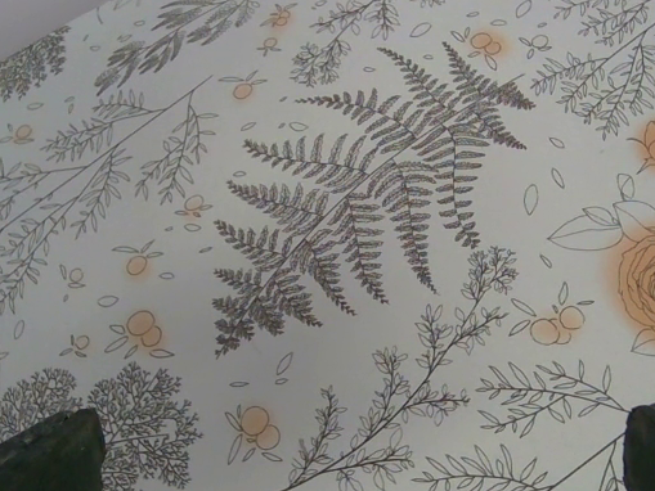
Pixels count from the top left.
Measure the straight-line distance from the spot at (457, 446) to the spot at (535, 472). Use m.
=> 0.025 metres
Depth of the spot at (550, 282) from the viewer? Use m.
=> 0.192 metres
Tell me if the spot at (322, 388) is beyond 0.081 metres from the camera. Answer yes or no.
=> yes
